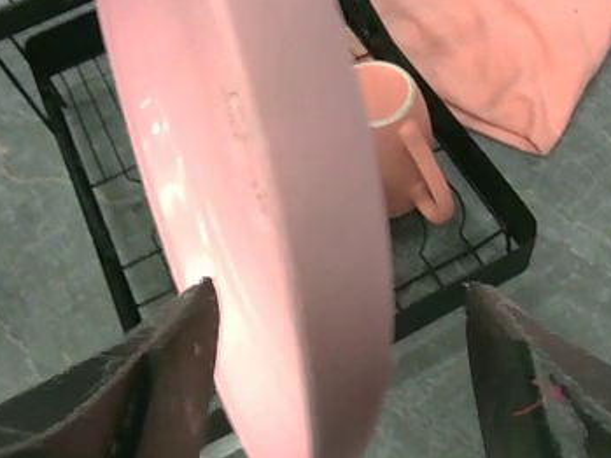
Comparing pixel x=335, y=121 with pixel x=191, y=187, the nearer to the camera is pixel x=335, y=121.
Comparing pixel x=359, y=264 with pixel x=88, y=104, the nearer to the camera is pixel x=359, y=264.
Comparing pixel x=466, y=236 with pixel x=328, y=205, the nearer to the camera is pixel x=328, y=205.
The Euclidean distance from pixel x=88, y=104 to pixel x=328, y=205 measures 61.1 cm.
